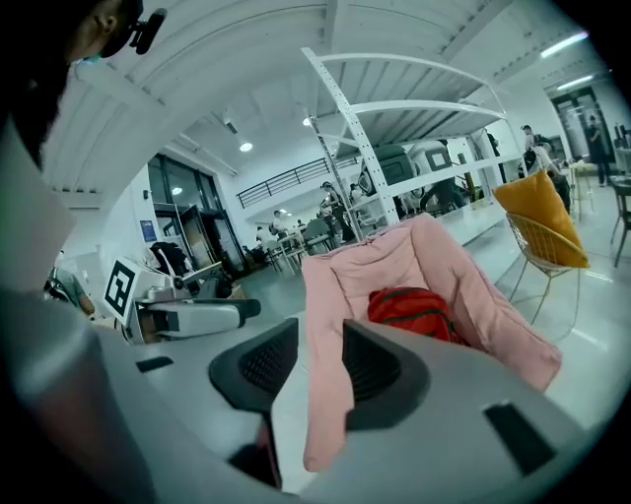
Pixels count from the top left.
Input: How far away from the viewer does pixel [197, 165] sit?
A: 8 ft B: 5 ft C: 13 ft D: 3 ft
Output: C
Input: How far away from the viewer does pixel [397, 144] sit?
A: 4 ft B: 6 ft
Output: A
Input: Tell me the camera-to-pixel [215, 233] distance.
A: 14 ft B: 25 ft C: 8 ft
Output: A
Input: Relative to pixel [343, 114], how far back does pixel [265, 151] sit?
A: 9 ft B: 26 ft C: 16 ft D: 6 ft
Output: C
